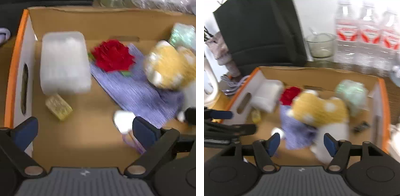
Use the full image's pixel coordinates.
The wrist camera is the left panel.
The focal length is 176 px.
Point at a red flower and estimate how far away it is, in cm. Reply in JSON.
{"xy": [114, 55], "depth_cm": 24.1}
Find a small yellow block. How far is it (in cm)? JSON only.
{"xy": [59, 106], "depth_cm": 21.9}
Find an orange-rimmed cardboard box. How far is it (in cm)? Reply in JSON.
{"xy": [15, 64], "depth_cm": 17.9}
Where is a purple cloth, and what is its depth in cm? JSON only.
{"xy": [138, 92], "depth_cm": 23.1}
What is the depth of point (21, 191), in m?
0.046
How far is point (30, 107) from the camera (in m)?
0.210
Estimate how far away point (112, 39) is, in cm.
29.6
